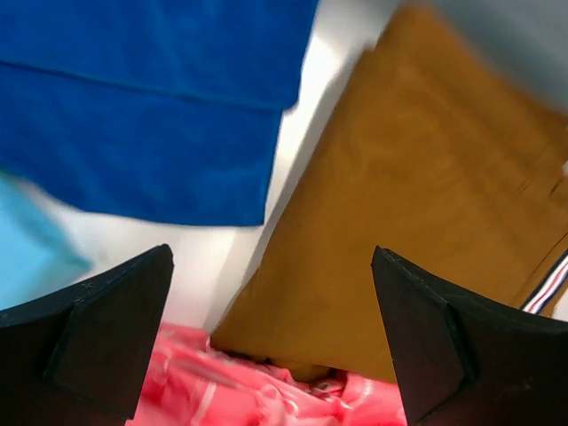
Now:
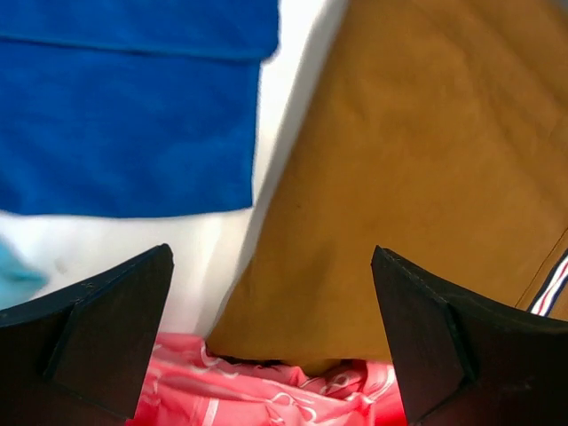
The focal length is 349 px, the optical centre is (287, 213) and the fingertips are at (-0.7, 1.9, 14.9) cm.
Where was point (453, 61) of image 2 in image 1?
[430, 125]
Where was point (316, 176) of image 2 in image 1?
[316, 203]
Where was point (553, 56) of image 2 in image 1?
[518, 127]
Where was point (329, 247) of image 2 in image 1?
[321, 263]
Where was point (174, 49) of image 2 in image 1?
[216, 96]
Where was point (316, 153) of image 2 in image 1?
[317, 186]
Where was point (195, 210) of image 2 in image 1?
[217, 223]
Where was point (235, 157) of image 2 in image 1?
[253, 184]
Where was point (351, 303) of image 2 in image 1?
[338, 314]
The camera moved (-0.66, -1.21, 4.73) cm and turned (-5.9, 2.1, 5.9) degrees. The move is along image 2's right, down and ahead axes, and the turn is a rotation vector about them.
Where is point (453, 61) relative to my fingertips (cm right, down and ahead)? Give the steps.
Match in image 1: (430, 125)
Lens distortion: small
Without the rotation = (430, 125) rotated by (5.9, -2.1, -5.9) degrees = (408, 73)
Disparity in x = 408 - 453 = -45 px
Pixels from centre = 408 - 287 = 121 px
Depth = (focal length * move right - pixels from centre * move ahead) / disparity = (349 * (-0.66) - 121 * 4.73) / (-45) = (-230.34 - 572.33) / (-45) = -802.67 / (-45) = 17.8 cm
Right of the camera = (x - centre x) * depth / focal length = (453 - 287) * 17.8 / 349 = 8.5 cm
Down from the camera = (y - centre y) * depth / focal length = (61 - 213) * 17.8 / 349 = -7.8 cm
From the fingertips = (right, down, depth) - fingertips = (8.5, -7.8, 17.8) - (-0.7, 1.9, 14.9) = (9.2, -9.7, 2.9) cm
Between the fingers? no
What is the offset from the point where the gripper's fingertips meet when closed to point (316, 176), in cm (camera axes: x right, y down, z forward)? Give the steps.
Match in image 1: (316, 203)
Lens distortion: small
Without the rotation = (316, 203) rotated by (5.9, -2.1, -5.9) degrees = (300, 165)
Disparity in x = 300 - 316 = -16 px
Pixels from centre = 300 - 287 = 13 px
Depth = (focal length * move right - pixels from centre * move ahead) / disparity = (349 * (-0.66) - 13 * 4.73) / (-16) = (-230.34 - 61.49) / (-16) = -291.83 / (-16) = 18.2 cm
Right of the camera = (x - centre x) * depth / focal length = (316 - 287) * 18.2 / 349 = 1.5 cm
Down from the camera = (y - centre y) * depth / focal length = (176 - 213) * 18.2 / 349 = -1.9 cm
From the fingertips = (right, down, depth) - fingertips = (1.5, -1.9, 18.2) - (-0.7, 1.9, 14.9) = (2.2, -3.8, 3.3) cm
Between the fingers? no
